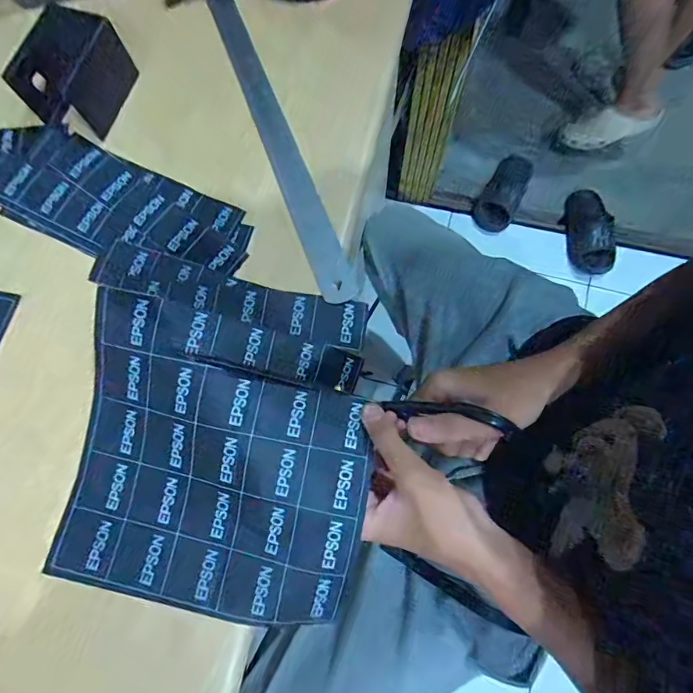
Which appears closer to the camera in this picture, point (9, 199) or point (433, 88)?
point (9, 199)

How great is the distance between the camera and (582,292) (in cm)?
111.6

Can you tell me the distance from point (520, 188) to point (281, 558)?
3.775 ft

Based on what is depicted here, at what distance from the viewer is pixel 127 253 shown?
344 millimetres

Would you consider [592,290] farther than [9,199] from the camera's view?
Yes

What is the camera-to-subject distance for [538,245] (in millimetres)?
1141

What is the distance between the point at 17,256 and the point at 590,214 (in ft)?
4.086

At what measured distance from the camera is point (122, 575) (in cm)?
28.7

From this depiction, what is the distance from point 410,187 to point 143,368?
1.048 meters

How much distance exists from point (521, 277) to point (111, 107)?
524 mm

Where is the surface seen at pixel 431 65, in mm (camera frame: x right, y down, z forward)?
(165, -543, 803)

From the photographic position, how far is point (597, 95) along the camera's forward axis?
3.926 feet

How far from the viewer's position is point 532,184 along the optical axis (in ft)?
3.766

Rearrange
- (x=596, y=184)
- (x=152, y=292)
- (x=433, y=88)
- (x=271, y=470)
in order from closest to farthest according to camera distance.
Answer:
(x=271, y=470), (x=152, y=292), (x=433, y=88), (x=596, y=184)

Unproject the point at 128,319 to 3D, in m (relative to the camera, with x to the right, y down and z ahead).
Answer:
(-0.152, -0.019, 0.289)

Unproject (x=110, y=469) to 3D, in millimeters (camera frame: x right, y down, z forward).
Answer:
(-171, 89, 300)

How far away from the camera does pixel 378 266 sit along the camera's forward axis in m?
0.670

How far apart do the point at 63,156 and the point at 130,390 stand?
236 millimetres

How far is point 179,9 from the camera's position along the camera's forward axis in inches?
16.15

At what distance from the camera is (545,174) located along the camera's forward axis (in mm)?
1217

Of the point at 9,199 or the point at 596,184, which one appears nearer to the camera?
the point at 9,199

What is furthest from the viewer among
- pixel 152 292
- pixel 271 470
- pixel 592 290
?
pixel 592 290

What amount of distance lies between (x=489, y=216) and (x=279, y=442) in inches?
42.22
